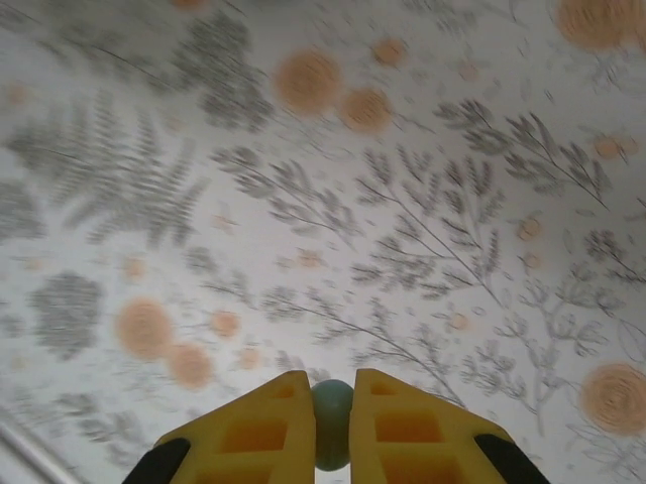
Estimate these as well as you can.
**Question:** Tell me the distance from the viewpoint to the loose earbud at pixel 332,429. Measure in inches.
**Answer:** 3.2

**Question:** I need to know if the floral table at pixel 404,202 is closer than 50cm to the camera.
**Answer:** Yes

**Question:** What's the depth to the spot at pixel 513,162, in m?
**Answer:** 0.229

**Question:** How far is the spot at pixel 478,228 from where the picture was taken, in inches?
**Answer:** 9.1

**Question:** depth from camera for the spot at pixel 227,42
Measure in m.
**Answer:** 0.256

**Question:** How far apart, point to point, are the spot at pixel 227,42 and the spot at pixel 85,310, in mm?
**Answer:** 206

